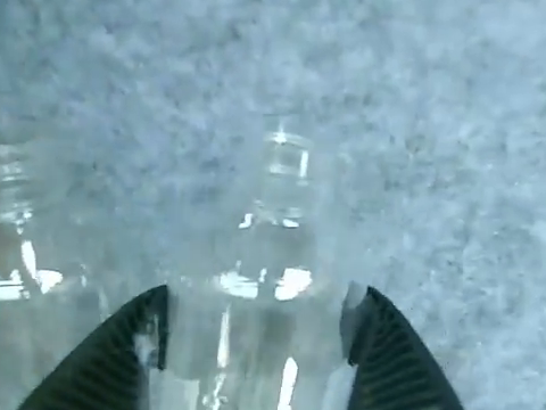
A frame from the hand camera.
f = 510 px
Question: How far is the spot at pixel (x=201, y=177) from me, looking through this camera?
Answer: approximately 12.2 cm

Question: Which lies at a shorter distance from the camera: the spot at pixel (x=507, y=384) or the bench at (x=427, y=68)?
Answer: the bench at (x=427, y=68)

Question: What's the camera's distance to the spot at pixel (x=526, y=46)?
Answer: approximately 10.7 cm

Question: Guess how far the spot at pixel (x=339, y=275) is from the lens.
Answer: approximately 12.6 cm

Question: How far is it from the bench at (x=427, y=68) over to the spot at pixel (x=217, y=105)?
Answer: approximately 4.5 cm

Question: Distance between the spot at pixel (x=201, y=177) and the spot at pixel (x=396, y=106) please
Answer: approximately 4.7 cm

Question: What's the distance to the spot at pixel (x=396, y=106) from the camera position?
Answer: approximately 11.3 cm

